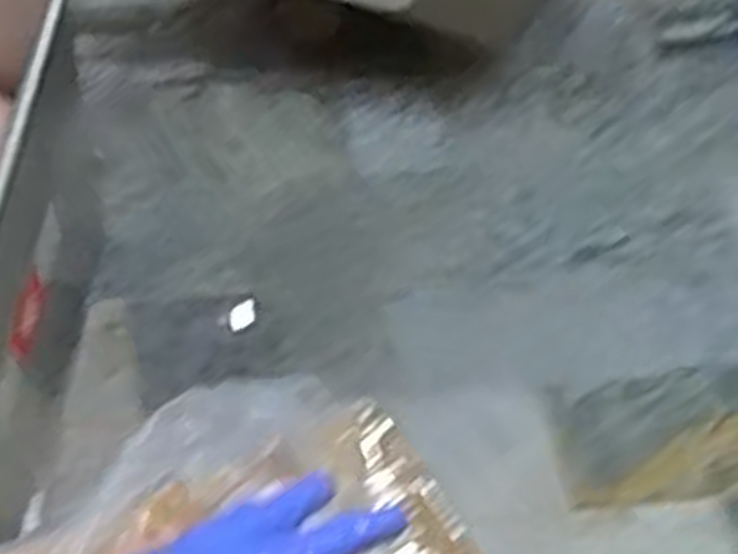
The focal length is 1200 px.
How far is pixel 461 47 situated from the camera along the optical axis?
6.378 ft

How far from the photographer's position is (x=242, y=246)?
1.876 m

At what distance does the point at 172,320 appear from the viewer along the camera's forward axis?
179.7 cm

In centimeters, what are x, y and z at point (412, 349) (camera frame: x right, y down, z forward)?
(5.8, 11.0, 183.8)

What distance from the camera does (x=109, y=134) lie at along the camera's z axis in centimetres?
195.7

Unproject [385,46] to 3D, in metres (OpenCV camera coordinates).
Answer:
(0.017, -0.370, 1.982)

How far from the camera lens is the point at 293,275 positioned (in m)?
1.874

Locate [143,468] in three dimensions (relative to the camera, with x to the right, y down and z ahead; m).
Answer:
(-0.164, 0.139, 0.848)

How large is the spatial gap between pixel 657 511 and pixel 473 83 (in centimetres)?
77.1

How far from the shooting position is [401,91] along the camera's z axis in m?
2.052

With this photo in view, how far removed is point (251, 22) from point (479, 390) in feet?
2.385

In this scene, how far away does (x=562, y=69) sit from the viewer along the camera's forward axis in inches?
85.49

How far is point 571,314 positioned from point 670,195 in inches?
11.75

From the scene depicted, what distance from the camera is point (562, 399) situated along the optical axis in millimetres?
1824

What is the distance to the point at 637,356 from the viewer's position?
188.5 centimetres

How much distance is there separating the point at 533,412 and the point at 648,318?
10.22 inches

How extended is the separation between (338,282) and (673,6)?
0.899 meters
